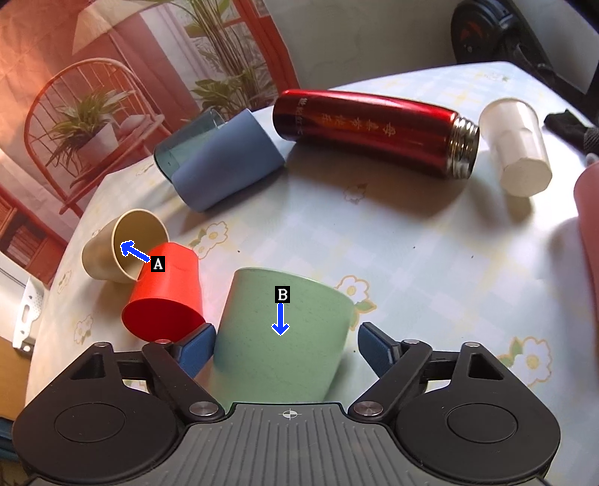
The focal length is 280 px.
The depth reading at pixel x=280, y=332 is 115mm.
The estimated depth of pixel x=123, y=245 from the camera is 261mm.
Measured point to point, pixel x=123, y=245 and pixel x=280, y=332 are 230mm apart.
